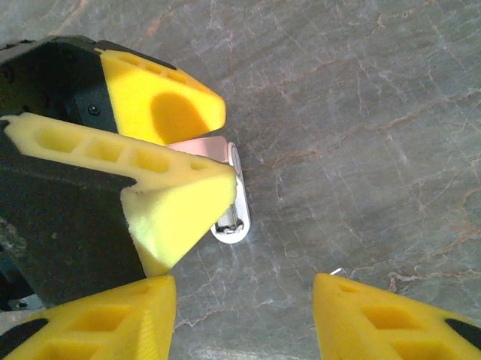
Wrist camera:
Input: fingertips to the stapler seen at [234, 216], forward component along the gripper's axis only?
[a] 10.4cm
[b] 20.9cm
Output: a
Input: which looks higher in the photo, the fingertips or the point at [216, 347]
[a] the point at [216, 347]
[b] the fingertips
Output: b
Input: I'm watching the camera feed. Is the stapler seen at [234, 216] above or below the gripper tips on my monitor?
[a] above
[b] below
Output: a
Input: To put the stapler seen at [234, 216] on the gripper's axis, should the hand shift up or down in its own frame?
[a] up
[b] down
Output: b
